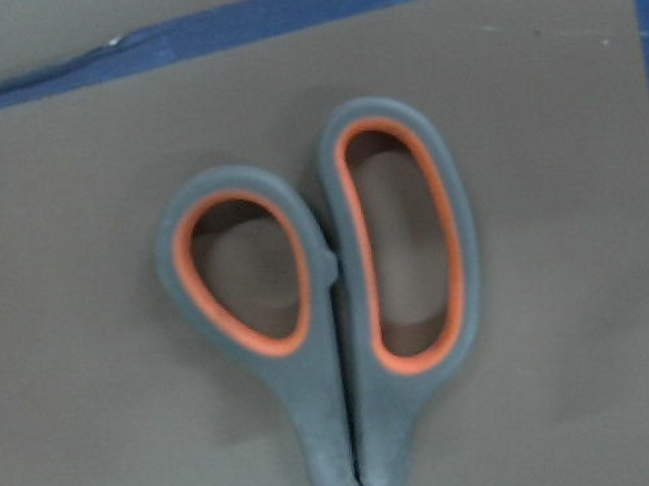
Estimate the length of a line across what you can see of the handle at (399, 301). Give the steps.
True span: about 3.5 cm
Endpoints: (349, 308), (479, 292)
Span in pixels = sqrt((479 - 349)^2 + (308 - 292)^2) = 131 px
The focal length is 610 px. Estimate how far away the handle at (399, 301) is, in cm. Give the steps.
Distance = focal length * true span / span in pixels = 610 * 3.5 / 131 = 16.3 cm
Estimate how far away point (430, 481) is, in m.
0.17
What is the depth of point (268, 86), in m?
0.15
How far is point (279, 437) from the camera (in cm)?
16.7
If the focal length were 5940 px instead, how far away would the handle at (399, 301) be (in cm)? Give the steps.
Distance = focal length * true span / span in pixels = 5940 * 3.5 / 131 = 158.7 cm
